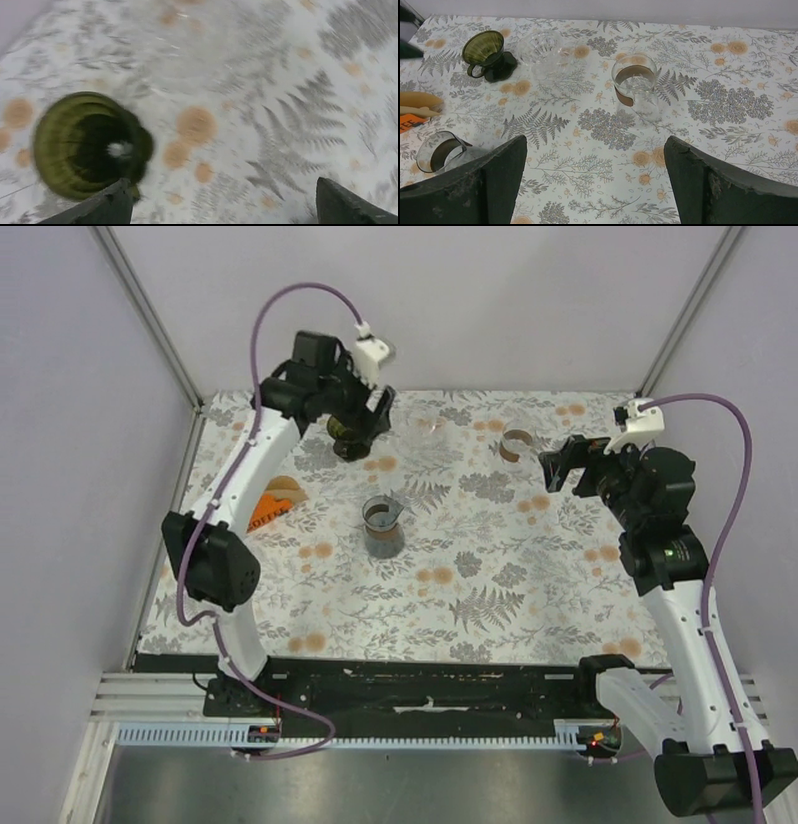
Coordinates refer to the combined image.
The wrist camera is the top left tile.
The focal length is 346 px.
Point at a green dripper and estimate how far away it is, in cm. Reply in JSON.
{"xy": [86, 147], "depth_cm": 38.3}
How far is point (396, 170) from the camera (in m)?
0.389
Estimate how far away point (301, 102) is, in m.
0.400
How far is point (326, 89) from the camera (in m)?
0.400
